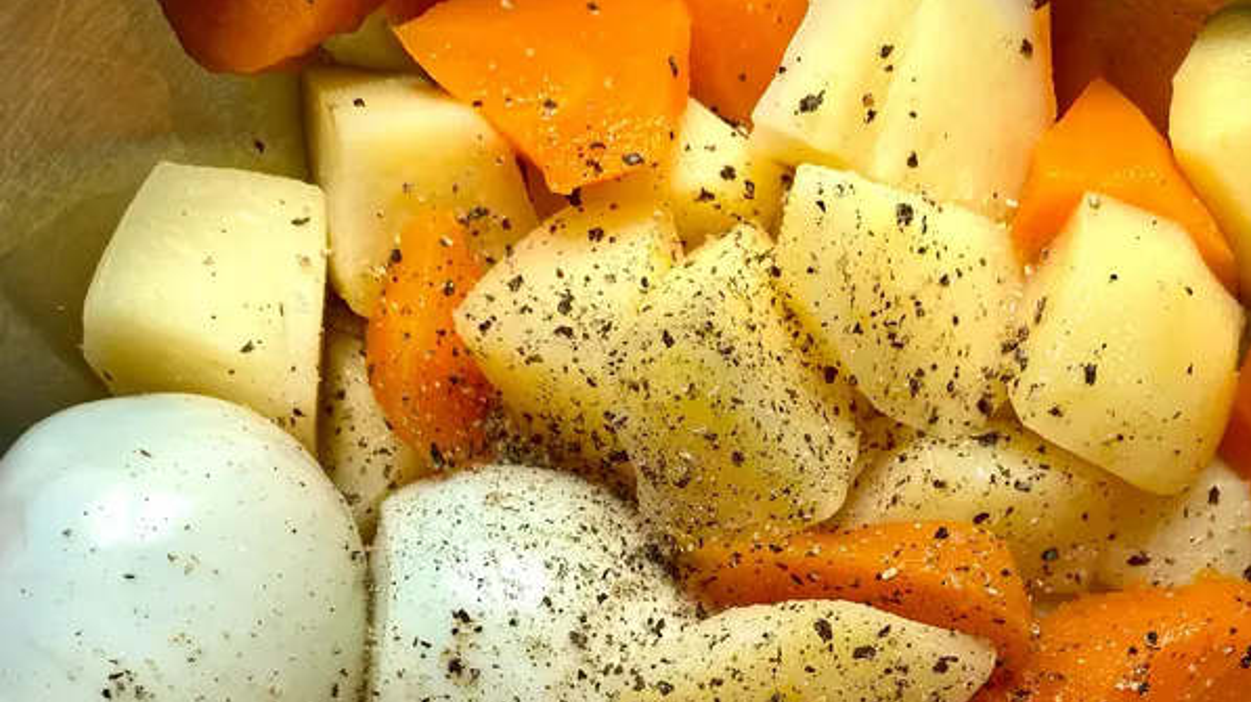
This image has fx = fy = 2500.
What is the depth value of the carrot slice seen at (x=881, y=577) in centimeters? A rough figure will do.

~28 centimeters

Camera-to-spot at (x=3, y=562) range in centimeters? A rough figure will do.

~27 centimeters

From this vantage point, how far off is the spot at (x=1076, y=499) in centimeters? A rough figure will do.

~29 centimeters

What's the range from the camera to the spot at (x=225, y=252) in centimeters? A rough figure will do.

~29 centimeters

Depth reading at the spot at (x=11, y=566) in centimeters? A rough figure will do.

~27 centimeters

